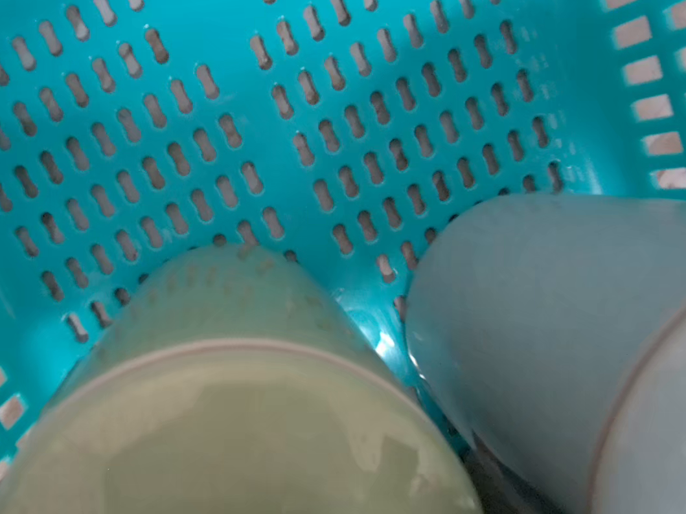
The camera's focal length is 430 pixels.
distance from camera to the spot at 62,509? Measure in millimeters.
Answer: 57mm.
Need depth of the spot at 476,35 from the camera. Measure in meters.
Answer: 0.150m.
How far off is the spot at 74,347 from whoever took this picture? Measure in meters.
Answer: 0.134m.
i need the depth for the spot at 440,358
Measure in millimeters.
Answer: 135mm.
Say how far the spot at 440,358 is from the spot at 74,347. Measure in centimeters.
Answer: 11.6cm.
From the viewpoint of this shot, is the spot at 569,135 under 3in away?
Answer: No.
